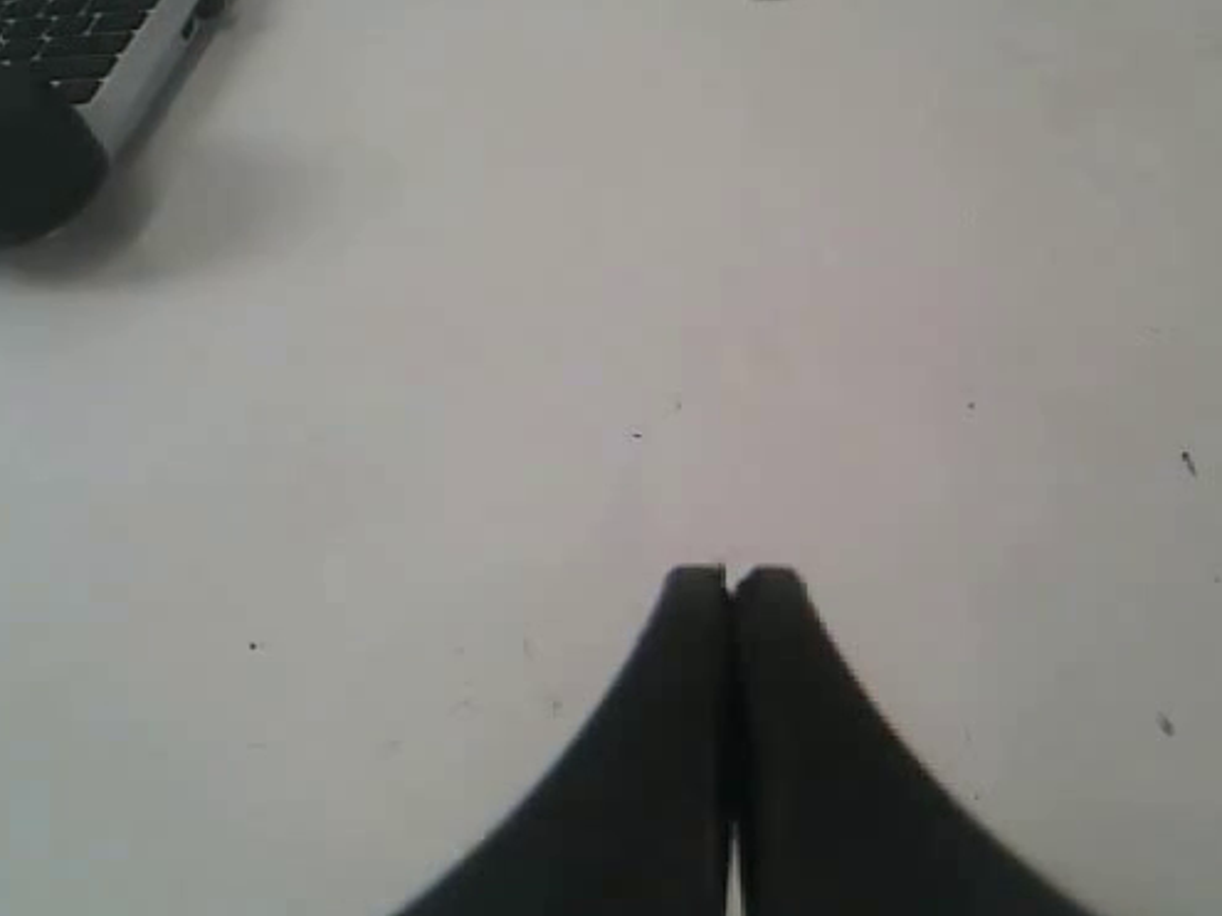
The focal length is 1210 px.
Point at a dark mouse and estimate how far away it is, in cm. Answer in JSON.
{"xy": [6, 176], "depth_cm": 38.0}
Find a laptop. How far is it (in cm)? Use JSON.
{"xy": [67, 1], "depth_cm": 51.1}
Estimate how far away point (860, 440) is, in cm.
32.1
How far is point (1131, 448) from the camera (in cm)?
31.3
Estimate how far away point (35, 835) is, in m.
0.25
